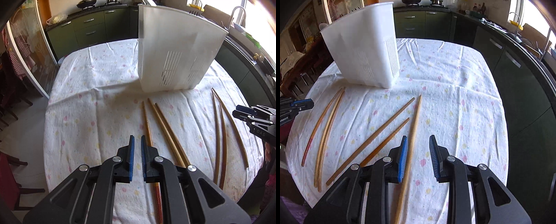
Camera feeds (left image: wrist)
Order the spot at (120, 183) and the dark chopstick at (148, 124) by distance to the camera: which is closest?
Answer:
The spot at (120, 183).
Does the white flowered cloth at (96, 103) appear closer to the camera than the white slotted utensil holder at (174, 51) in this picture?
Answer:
Nope.
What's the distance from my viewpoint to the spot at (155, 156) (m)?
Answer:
0.085 m.
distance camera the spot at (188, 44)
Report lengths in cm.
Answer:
11.5 cm.
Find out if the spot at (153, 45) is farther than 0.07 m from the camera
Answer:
Yep.
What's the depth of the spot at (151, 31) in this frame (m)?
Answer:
0.097 m.
